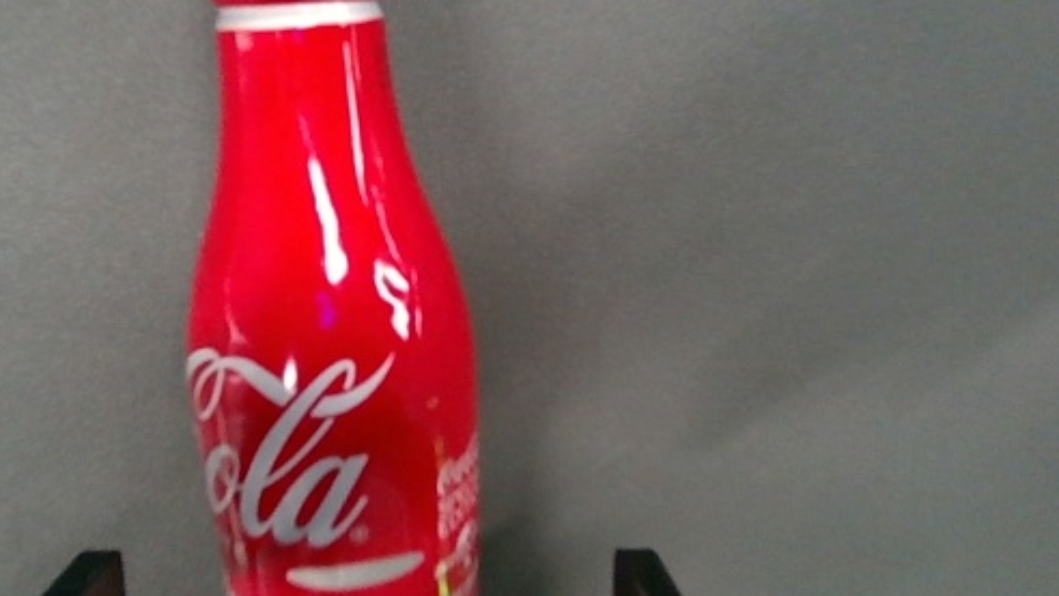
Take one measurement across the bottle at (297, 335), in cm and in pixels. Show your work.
Actual size ≈ 4.7 cm
Endpoints: (188, 339), (472, 329)
Size in pixels = √((472 − 188)² + (339 − 329)²) = 284 px
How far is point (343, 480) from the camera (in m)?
0.13
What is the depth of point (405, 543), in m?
0.13
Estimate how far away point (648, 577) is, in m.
0.13
